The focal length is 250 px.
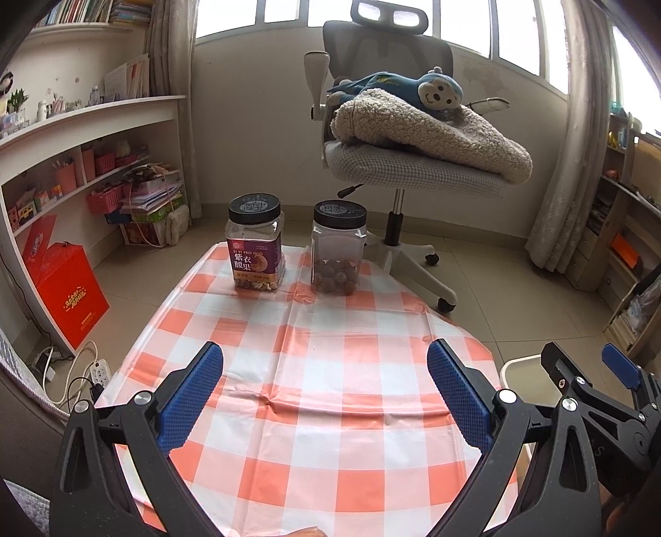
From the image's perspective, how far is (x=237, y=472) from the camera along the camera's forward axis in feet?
0.714

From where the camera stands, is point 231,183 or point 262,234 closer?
point 262,234

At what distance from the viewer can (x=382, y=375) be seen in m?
0.347

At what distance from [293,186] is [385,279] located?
2.974 ft

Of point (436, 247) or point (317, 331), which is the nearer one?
point (317, 331)

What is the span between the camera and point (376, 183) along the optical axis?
482 millimetres

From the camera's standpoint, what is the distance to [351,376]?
0.345 metres

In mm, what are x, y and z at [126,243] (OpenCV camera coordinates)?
(-1132, -175, 1121)

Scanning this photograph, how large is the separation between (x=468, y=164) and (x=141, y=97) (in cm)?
145.8

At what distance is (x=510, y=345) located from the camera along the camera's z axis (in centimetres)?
70.4

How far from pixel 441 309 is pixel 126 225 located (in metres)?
1.566

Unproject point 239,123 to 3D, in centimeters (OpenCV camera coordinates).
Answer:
(-42.8, -75.4, 106.6)

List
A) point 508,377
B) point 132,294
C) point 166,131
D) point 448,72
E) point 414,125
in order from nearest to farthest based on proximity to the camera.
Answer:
point 508,377 → point 414,125 → point 448,72 → point 132,294 → point 166,131

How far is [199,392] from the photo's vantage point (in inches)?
3.31

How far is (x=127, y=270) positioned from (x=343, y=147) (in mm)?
1113

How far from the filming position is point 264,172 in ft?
4.012

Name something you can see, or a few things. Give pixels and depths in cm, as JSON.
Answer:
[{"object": "cashew jar", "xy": [255, 243], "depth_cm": 42.2}, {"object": "tabletop", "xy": [314, 437], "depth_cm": 26.8}]

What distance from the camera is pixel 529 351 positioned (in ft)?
2.207
